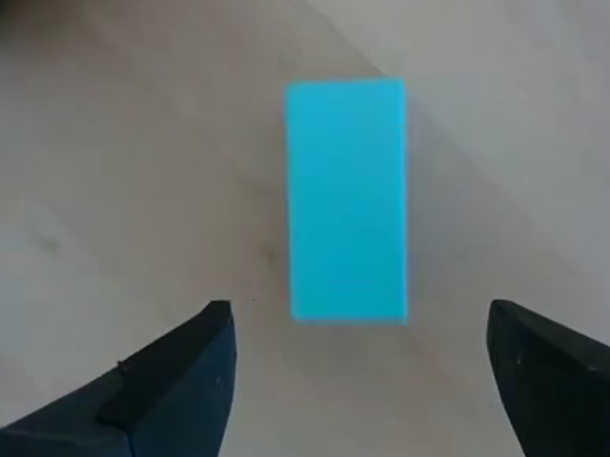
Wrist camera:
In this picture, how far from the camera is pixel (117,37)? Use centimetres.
16.3 cm
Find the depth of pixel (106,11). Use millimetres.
163 mm
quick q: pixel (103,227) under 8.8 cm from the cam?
no
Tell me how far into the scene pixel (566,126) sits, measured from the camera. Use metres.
0.143 m
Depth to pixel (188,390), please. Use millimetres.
73 mm
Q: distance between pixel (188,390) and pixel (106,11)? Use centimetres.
13.7 cm
